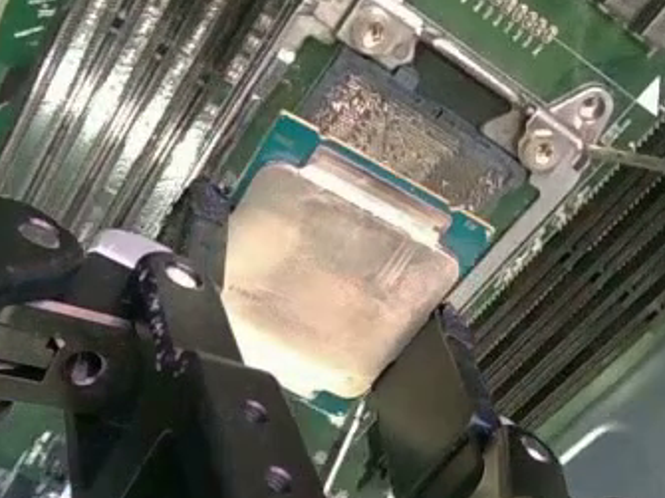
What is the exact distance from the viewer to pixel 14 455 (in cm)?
22.2

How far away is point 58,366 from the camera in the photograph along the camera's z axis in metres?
0.10

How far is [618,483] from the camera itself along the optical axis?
0.20 m

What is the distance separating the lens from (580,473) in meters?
0.22

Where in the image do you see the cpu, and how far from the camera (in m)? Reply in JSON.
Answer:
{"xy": [346, 249], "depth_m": 0.141}

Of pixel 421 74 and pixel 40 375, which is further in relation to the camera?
pixel 421 74

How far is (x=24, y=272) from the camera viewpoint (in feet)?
0.31

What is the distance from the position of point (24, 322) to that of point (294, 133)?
59 millimetres

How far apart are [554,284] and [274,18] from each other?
9.4cm

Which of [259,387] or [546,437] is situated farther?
[546,437]

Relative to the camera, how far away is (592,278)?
0.20 meters

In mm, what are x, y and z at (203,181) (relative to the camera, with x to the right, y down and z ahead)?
(-23, -12, 142)

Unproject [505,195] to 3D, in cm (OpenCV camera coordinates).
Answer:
(3.9, -1.2, 18.5)

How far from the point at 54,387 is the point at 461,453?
6.3 cm

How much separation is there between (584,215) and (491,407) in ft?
0.25

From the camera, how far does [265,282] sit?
143 mm

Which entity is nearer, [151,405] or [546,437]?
[151,405]

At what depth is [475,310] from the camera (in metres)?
0.20
